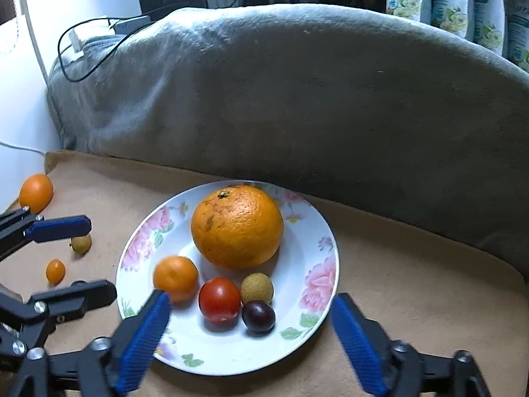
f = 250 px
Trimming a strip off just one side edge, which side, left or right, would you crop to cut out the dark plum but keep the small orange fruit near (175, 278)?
Right
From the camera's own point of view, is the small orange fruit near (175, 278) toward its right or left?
Left
